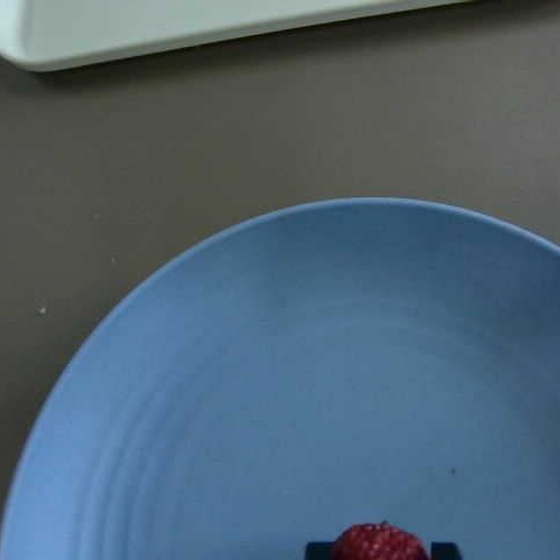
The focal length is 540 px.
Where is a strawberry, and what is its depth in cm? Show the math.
Position in the image: (369, 541)
Edges: (335, 541), (420, 541)
Size in the image = 420 - 335 = 85 px
Physical size ≈ 2.3 cm
Depth = focal length · physical size / size in the image = 540 · 2.3 / 85 = 14.6 cm
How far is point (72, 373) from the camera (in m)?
0.177
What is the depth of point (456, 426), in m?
0.185
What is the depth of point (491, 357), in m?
0.187
